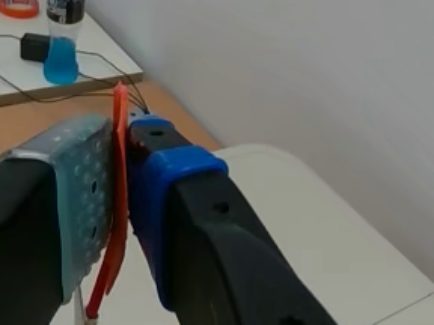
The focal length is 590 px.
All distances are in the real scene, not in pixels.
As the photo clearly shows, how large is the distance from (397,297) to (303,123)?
371 mm

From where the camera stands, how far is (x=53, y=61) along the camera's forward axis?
3.681ft

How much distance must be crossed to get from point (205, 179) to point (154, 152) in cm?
1.3

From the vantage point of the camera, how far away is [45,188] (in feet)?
0.317

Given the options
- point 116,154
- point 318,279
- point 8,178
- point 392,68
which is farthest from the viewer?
point 392,68

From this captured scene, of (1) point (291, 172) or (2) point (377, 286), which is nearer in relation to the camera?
(2) point (377, 286)

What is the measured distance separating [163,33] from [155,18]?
0.040 metres

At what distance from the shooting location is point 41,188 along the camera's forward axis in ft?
0.311

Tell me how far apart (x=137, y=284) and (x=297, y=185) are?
248 mm

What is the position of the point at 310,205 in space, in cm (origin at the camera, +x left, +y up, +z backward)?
(-10.7, -4.8, -68.8)

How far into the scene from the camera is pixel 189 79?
1135 mm

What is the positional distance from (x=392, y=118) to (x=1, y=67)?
74.9cm

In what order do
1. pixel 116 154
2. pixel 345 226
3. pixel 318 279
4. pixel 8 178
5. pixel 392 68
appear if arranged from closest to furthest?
pixel 8 178
pixel 116 154
pixel 318 279
pixel 345 226
pixel 392 68

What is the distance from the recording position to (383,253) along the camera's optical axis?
651mm

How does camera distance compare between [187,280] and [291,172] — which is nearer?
[187,280]

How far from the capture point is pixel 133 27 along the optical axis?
1.254 meters

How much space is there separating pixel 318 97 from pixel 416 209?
0.212 m

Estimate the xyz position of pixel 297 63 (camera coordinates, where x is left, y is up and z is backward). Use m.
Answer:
(-0.121, 0.150, -0.898)

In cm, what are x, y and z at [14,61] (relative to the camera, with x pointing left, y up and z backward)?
(40.7, 20.4, -115.2)

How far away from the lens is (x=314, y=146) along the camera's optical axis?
0.914m

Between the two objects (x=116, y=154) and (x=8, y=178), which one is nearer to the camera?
(x=8, y=178)

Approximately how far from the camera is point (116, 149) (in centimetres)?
12.5

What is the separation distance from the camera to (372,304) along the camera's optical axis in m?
0.592
